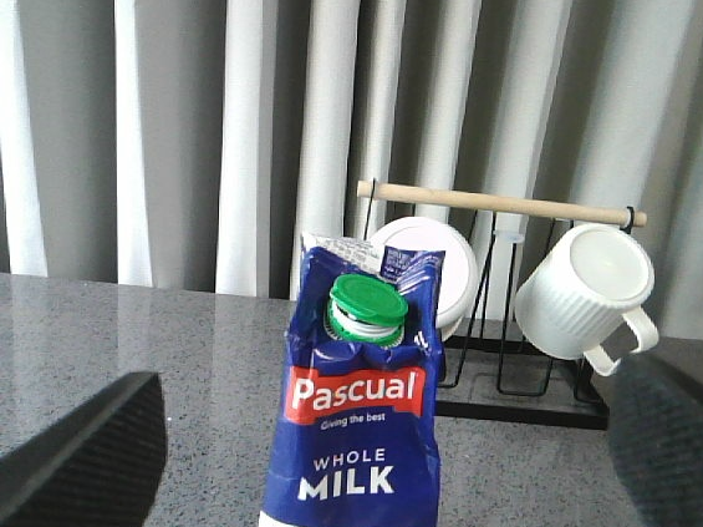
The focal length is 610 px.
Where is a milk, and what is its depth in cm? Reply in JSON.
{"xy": [362, 440], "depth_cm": 22.7}
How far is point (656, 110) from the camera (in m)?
0.619
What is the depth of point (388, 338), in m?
0.227
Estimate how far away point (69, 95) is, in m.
0.632
